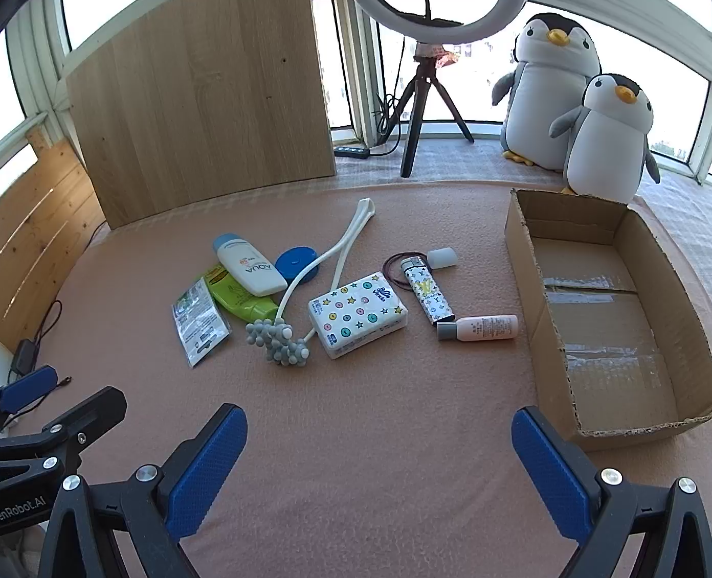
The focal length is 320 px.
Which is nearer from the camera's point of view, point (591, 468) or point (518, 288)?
point (591, 468)

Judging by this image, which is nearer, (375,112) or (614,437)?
(614,437)

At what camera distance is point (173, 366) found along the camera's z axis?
29.1 centimetres

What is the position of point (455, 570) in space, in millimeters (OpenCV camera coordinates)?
(64, 187, 140)

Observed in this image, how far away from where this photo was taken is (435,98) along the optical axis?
1.701ft

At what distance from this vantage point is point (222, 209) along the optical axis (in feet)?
1.60

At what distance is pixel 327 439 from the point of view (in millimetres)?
222

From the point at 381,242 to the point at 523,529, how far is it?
0.32 meters

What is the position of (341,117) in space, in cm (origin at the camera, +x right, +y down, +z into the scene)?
(-3.4, -34.3, 56.5)

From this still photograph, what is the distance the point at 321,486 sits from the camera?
0.20m

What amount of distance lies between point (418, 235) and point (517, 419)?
287 mm

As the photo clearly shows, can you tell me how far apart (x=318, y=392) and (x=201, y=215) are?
15.63 inches

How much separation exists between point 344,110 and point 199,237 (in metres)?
0.36

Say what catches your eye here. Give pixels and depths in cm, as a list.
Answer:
- tripod [422, 109]: 41.3 cm
- printed sachet [200, 322]: 31.0 cm
- patterned tissue pack [358, 314]: 26.2 cm
- green tube [238, 299]: 31.9 cm
- patterned small tube [428, 291]: 28.8 cm
- empty cardboard box [524, 278]: 25.7 cm

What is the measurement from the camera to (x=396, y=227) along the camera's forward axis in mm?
373

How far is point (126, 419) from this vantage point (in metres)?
0.25

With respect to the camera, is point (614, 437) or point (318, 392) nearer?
point (614, 437)

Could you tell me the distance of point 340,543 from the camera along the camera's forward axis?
0.17 m
